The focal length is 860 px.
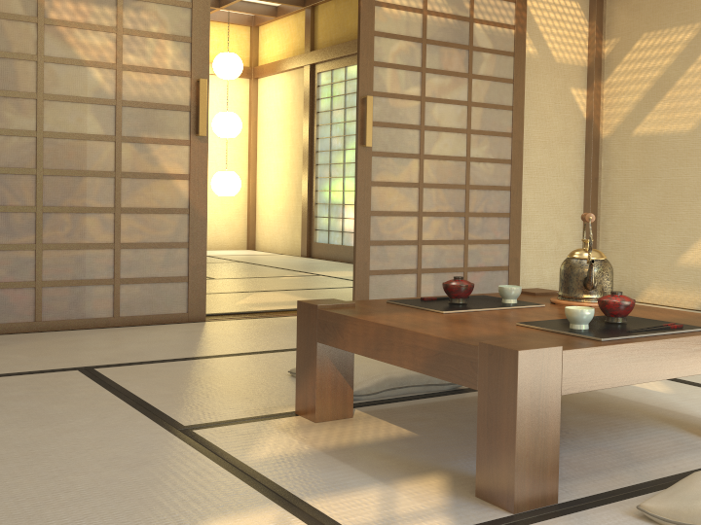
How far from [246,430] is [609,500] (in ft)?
3.43

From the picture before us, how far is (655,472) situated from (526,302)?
2.41 feet

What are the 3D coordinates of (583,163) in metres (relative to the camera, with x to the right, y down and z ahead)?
(1.72, -0.73, 6.26)

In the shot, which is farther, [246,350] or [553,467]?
[246,350]

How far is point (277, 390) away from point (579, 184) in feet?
12.8

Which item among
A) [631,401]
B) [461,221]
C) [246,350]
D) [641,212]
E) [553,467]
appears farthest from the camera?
[641,212]

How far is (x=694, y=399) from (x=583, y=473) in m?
1.03

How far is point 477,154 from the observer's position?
18.4 ft

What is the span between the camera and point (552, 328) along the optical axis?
2164mm

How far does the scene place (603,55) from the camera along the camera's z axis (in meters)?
6.19

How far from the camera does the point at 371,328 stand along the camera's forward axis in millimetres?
2302

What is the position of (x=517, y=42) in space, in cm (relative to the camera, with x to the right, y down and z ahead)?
(112, -148, 571)

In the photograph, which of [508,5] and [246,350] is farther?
[508,5]

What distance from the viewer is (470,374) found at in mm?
1946

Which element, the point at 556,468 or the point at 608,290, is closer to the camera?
the point at 556,468

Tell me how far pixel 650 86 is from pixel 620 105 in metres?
0.29

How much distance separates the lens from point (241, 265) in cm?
856

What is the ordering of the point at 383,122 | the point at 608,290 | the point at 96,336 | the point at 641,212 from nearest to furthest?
the point at 608,290, the point at 96,336, the point at 383,122, the point at 641,212

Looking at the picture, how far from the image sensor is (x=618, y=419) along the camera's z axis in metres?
2.64

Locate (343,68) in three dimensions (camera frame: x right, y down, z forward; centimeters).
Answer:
(-8, -213, 940)

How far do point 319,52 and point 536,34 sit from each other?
4.13 metres

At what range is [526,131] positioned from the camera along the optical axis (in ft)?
19.5

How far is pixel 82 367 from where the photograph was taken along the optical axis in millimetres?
3370
